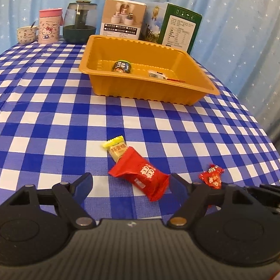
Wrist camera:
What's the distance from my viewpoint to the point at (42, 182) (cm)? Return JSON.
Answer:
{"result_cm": 15.7}
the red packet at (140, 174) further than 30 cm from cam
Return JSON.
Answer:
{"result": false}
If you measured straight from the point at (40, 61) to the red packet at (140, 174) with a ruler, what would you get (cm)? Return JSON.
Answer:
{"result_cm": 39.6}
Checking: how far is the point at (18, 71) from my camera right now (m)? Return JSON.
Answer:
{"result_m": 0.282}
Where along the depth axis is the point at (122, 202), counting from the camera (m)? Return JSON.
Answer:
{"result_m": 0.169}
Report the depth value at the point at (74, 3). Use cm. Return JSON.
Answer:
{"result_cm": 36.3}
